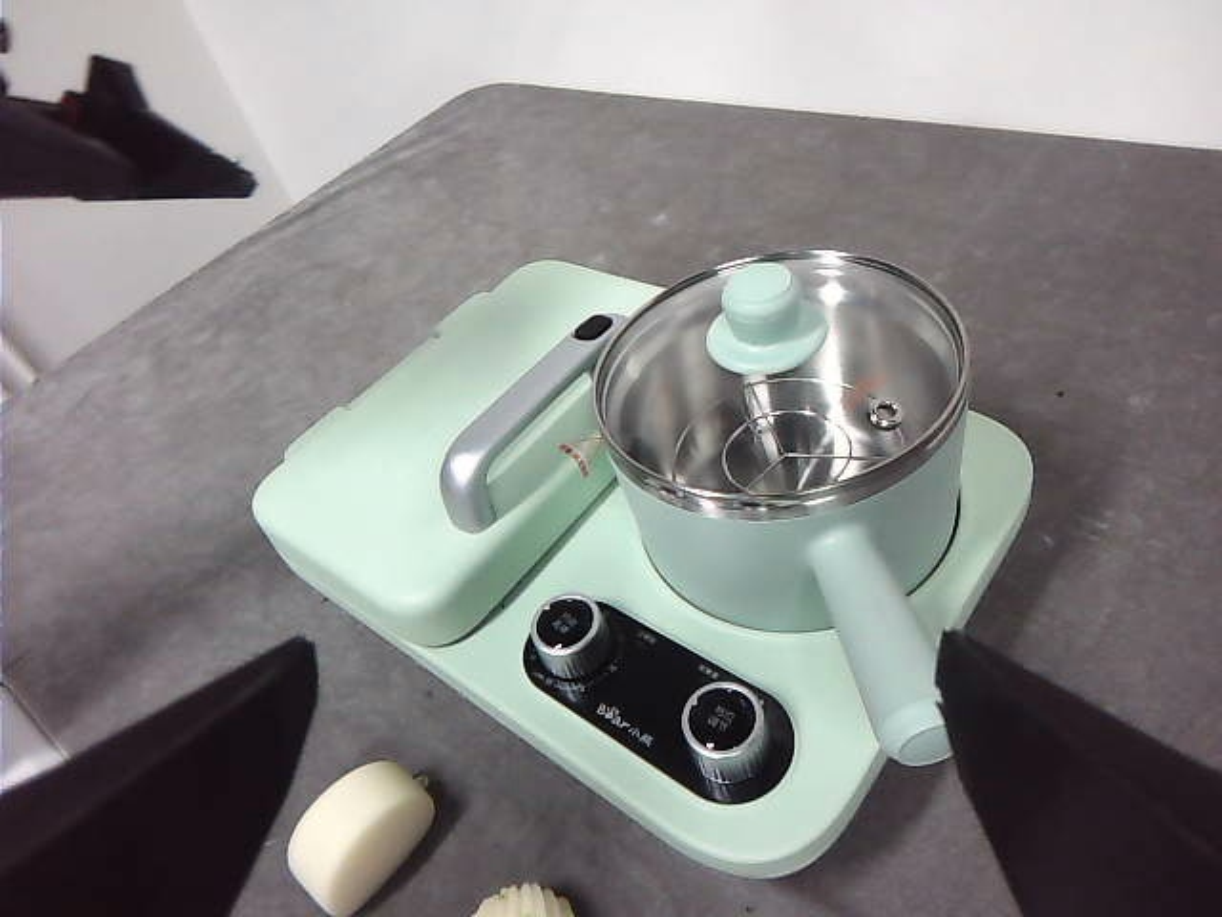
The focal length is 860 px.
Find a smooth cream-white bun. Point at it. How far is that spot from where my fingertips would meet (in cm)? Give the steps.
Where the fingertips would meet: pixel (633, 663), depth ~ 12.3 cm
Smooth cream-white bun: pixel (375, 812), depth ~ 38.3 cm
Ahead = object depth - fingertip depth = 38.3 - 12.3 = 26.0 cm
Right of the fingertips ~ -11.2 cm
Down from the fingertips ~ 12.9 cm
Straight-line distance = sqrt(ahead**2 + right**2 + down**2) = sqrt(26.0**2 + (-11.2)**2 + 12.9**2) = 31.1 cm
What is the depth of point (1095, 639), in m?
0.40
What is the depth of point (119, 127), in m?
0.36
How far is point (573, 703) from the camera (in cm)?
37.6
